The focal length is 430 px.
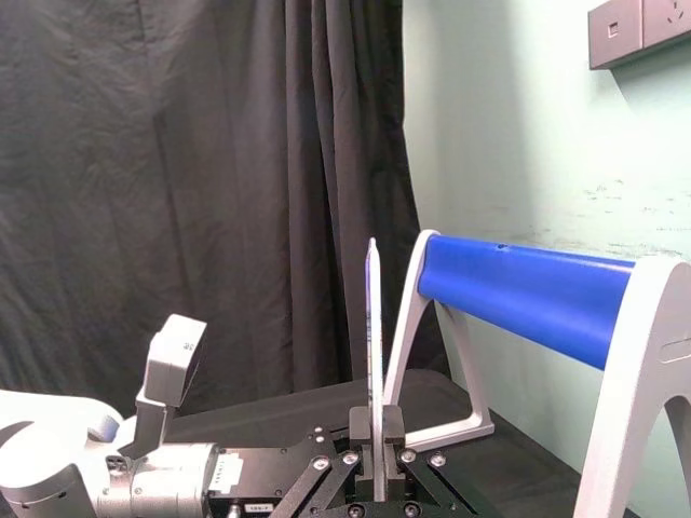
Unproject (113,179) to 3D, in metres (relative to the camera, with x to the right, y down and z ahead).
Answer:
(-0.642, -0.235, 1.150)

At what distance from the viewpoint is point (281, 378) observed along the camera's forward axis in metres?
1.131

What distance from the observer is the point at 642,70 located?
60.0cm

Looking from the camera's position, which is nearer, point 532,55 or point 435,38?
point 532,55

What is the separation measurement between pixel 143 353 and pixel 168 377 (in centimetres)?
110.4

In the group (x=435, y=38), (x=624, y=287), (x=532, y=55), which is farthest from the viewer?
(x=435, y=38)

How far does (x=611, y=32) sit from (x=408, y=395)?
613 mm

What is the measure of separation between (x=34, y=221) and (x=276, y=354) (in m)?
0.770

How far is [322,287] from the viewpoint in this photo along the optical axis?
1.028 m

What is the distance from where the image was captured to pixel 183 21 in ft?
3.583

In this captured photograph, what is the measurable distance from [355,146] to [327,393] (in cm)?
49.4

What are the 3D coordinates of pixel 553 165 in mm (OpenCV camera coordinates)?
(377, -186, 783)

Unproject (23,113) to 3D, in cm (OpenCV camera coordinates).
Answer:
(-87.8, -40.9, 113.2)

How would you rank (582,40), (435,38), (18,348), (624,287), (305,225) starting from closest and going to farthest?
(624,287) → (582,40) → (305,225) → (435,38) → (18,348)

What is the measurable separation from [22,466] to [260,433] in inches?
13.86

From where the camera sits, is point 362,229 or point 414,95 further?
point 414,95

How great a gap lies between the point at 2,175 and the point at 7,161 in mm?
41

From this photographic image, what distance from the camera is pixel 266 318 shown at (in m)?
1.137

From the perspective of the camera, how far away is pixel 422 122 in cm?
122.2

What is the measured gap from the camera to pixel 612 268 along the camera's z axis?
0.261 meters

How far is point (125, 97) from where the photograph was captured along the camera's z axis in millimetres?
1121

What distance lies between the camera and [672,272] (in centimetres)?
22.8
